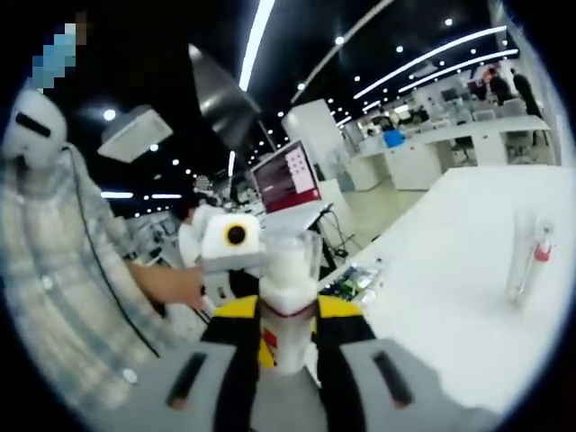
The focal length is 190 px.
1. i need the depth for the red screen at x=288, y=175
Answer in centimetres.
69.6 centimetres.
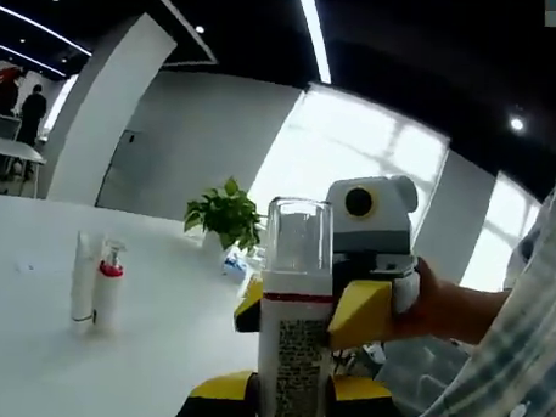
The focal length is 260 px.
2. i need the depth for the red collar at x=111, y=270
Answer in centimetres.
34.4 centimetres.
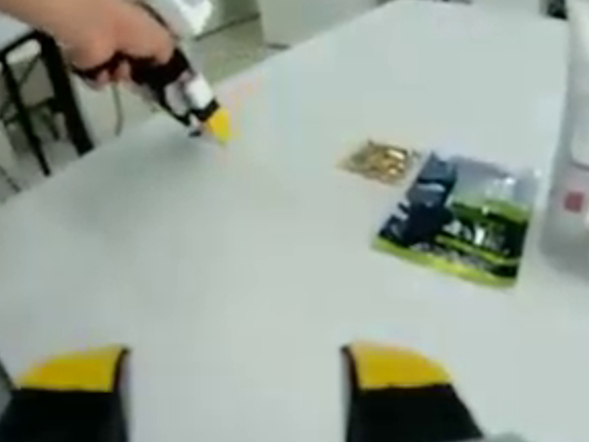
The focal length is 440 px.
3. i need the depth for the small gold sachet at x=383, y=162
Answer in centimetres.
42.4 centimetres.
